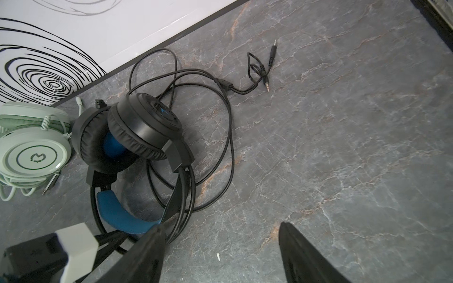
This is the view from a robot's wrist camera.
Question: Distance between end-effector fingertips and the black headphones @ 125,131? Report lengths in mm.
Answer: 163 mm

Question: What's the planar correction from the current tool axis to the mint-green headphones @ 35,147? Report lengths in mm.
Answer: left by 346 mm, down by 57 mm

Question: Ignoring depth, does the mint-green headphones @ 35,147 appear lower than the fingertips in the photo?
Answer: no

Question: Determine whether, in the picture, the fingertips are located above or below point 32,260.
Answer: above

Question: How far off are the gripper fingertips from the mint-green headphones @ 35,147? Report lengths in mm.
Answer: 404 mm

